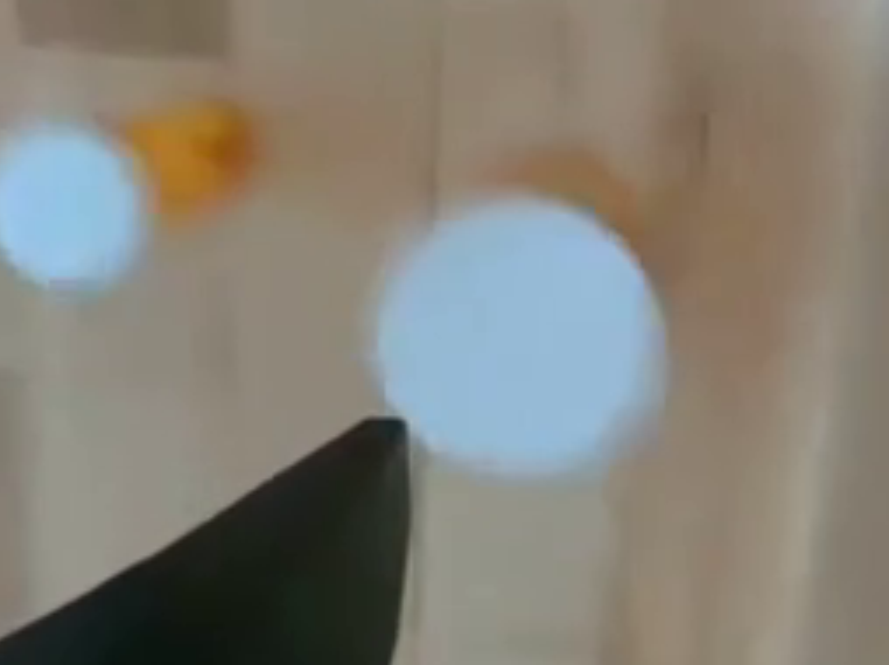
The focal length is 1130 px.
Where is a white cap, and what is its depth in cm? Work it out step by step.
Location: (519, 323)
Opposite edges: (376, 336), (663, 336)
Span in the image = 663 − 376 = 287 px
Physical span ≈ 4.5 cm
Depth = focal length × physical span / span in the image = 1130 × 4.5 / 287 = 17.7 cm
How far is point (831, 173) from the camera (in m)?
0.24
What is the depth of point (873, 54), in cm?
23.0
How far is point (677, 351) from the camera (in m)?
0.25
